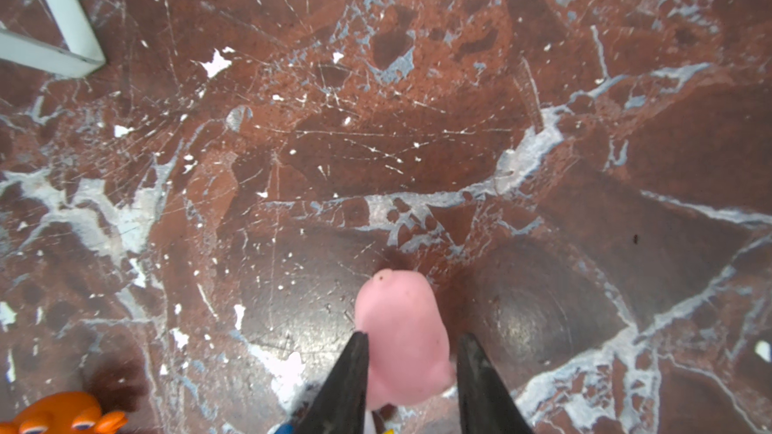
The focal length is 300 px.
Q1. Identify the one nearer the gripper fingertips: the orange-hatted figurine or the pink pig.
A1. pink pig

